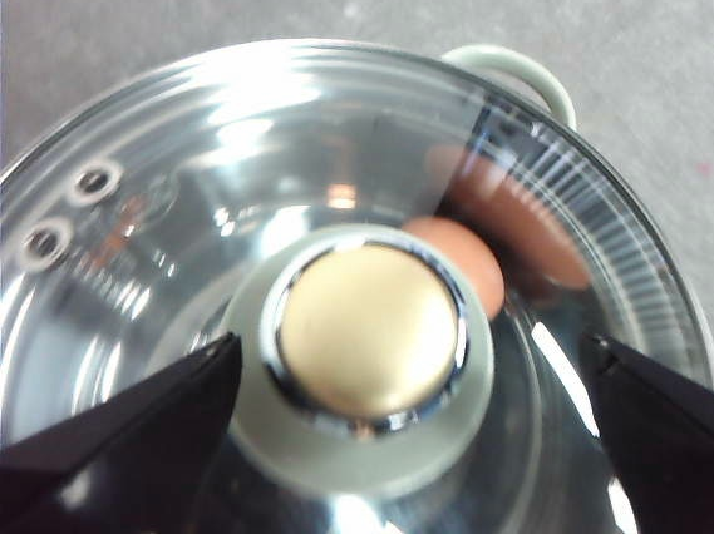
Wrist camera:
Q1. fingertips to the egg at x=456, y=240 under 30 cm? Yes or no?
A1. yes

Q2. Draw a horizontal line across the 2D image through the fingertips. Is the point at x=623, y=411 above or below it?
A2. below

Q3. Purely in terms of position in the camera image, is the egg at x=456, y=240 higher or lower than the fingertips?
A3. higher

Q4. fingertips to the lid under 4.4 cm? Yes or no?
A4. yes

